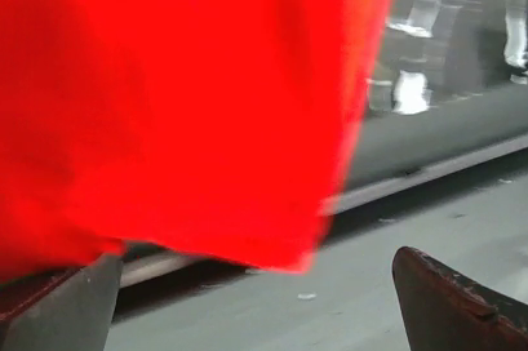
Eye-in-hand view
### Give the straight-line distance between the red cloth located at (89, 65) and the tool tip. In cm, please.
7.5 cm

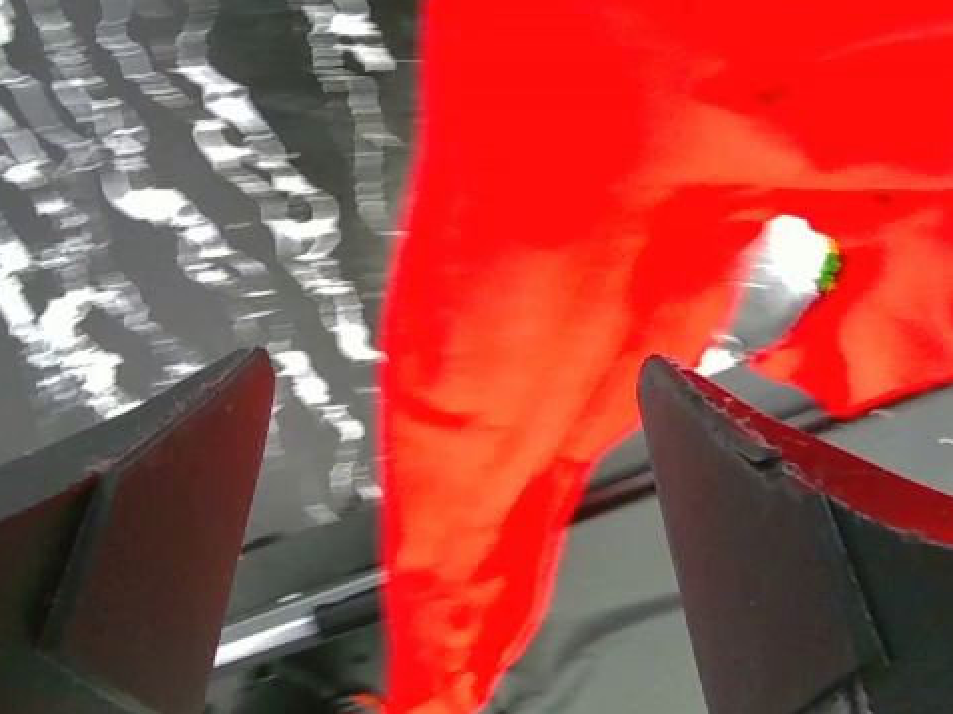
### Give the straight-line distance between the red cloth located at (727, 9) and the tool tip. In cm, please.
21.1 cm

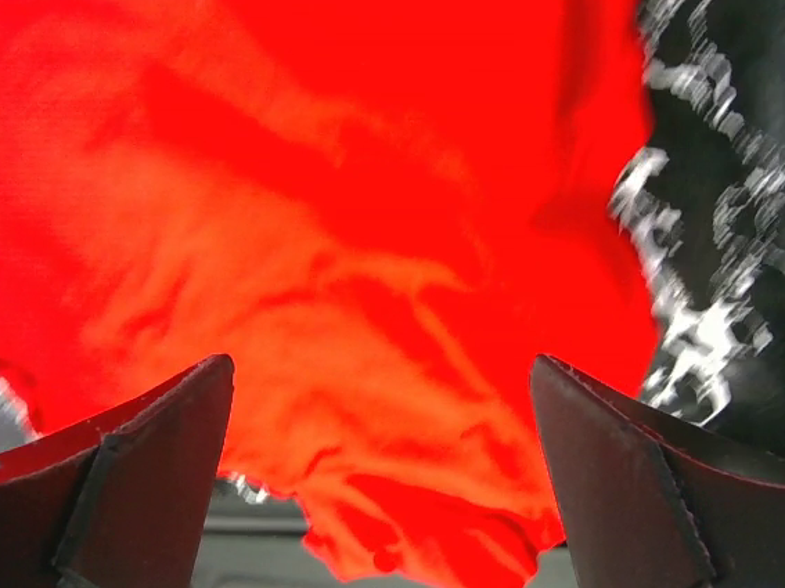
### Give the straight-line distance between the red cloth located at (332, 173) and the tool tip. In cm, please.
15.8 cm

